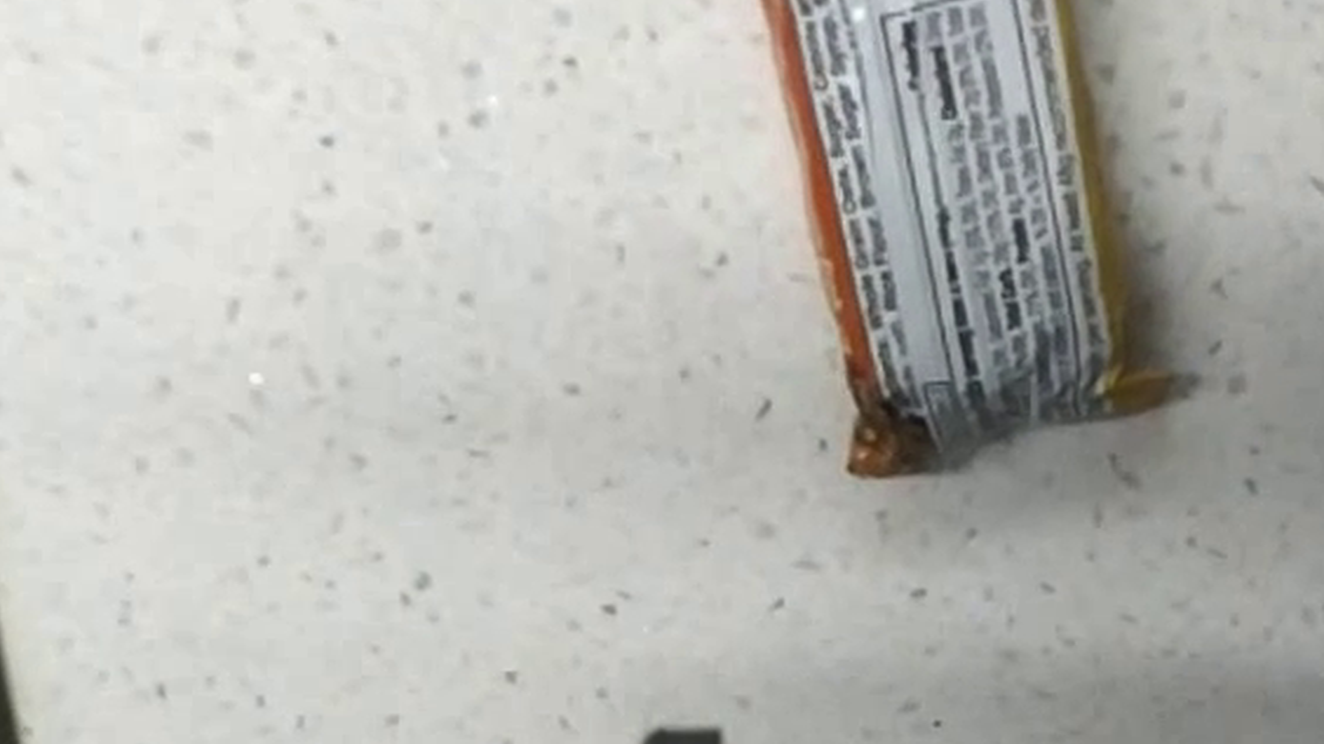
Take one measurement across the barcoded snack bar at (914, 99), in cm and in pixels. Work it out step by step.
Actual size ≈ 3.8 cm
Endpoints: (795, 124), (1073, 67)
Size in the image = √((1073 − 795)² + (124 − 67)²) = 284 px
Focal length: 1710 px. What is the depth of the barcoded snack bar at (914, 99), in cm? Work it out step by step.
Distance from the camera = focal length × actual size ÷ size in the image = 1710 × 3.8 ÷ 284 = 22.9 cm
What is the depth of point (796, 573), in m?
0.280
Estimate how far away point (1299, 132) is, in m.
0.251
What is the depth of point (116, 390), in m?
0.274
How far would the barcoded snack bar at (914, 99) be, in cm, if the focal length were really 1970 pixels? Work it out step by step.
Distance from the camera = focal length × actual size ÷ size in the image = 1970 × 3.8 ÷ 284 = 26.4 cm
